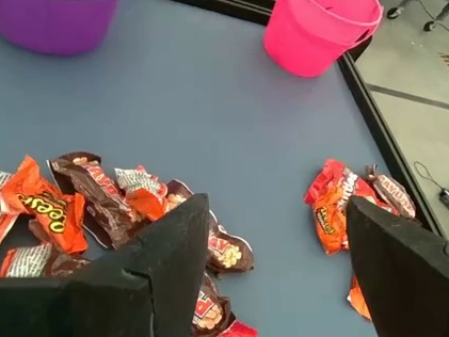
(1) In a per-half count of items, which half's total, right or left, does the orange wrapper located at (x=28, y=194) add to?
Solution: left
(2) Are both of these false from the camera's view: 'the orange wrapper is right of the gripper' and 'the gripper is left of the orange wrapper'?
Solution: yes
